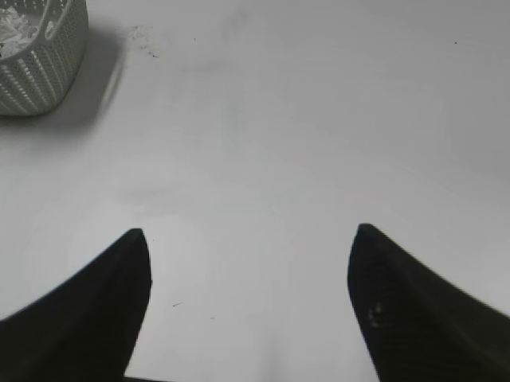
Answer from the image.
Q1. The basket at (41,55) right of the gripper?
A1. nope

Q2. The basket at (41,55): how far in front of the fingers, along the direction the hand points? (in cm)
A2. 22.5 centimetres

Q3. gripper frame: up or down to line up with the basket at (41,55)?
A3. up

